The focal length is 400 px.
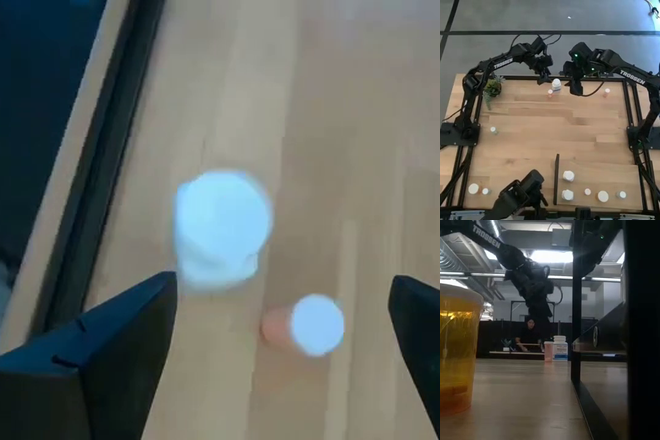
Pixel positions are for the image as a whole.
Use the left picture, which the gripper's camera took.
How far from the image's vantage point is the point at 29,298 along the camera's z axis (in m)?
0.208

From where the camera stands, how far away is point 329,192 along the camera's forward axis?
268 mm

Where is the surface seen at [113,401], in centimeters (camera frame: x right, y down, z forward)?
(-1.9, 3.2, 7.1)

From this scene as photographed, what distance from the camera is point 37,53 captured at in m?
0.643

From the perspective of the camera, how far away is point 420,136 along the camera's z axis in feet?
0.965

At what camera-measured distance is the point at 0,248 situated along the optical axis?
67.8cm

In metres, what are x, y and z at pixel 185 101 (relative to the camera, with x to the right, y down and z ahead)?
(-0.023, -0.079, 0.269)

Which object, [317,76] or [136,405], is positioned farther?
[317,76]

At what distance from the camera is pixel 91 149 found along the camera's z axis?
232 mm

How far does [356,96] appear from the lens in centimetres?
29.4

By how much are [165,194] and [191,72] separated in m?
0.091

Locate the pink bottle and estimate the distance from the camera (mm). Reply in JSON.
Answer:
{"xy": [301, 324], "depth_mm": 177}

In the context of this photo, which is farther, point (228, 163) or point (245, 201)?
point (228, 163)

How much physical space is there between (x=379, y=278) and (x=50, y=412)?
24.0 centimetres

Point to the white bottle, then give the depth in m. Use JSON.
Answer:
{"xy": [220, 226], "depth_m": 0.161}

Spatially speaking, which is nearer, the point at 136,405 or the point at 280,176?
the point at 136,405

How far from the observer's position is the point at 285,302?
0.242 m

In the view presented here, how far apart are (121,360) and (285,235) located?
19.1 cm

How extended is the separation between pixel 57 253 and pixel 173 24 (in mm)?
179
